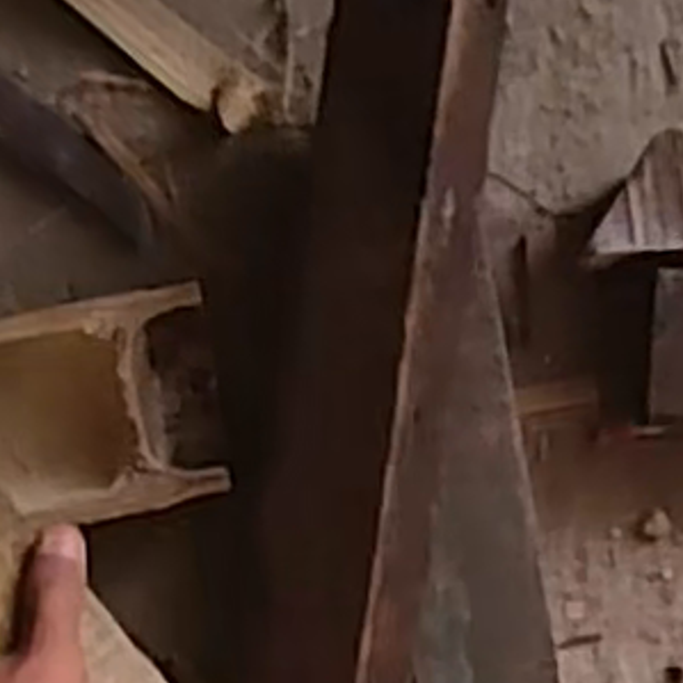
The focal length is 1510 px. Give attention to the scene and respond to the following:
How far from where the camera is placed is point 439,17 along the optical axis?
60.1cm

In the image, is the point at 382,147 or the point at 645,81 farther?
the point at 645,81

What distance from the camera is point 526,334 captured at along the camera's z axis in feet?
2.245

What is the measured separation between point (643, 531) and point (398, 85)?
0.715 feet

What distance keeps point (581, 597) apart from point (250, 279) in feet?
0.659

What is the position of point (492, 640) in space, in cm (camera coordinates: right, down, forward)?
(6.2, 12.3, 61.4)

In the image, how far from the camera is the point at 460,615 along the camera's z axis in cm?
61.7

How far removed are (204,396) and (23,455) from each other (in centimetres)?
8.8

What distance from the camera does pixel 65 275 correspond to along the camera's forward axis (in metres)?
0.713

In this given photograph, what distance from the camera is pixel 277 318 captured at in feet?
2.132

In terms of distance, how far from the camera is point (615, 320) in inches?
26.61

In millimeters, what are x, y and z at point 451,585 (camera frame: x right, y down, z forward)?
(45, 101, 618)

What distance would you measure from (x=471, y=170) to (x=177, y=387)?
164 millimetres

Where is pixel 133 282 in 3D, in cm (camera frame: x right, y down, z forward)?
(-9.6, -2.7, 70.2)

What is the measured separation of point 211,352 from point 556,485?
0.164 meters

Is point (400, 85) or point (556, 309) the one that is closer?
point (400, 85)

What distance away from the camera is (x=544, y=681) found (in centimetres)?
61.0

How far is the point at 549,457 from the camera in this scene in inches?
26.30

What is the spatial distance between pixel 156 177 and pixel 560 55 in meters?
0.194

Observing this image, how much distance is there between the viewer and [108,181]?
71.8 centimetres
